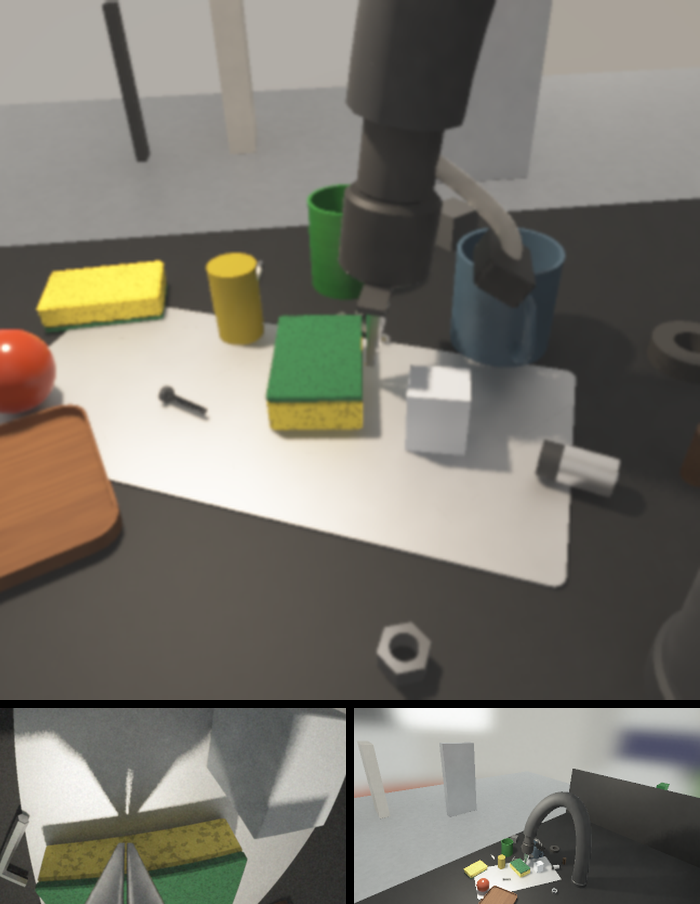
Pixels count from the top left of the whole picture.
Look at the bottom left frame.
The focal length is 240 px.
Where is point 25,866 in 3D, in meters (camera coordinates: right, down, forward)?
(-0.101, 0.046, 0.142)

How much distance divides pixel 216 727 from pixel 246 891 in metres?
0.170

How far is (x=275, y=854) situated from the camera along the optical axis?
0.186 meters

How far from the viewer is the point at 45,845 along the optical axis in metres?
0.130

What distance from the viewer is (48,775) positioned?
103 mm

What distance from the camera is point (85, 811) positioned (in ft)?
0.396

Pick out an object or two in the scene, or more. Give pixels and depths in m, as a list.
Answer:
- hex key (10, 851): 0.119 m
- block (278, 756): 0.063 m
- sponge (173, 861): 0.119 m

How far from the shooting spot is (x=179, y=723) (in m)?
0.103

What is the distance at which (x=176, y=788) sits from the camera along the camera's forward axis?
4.90 inches

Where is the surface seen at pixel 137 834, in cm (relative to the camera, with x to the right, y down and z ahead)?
(-2.0, 1.6, 13.5)

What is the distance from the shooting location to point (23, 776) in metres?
0.100

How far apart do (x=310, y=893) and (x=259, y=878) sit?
0.153 m

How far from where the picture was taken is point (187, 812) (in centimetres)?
13.6
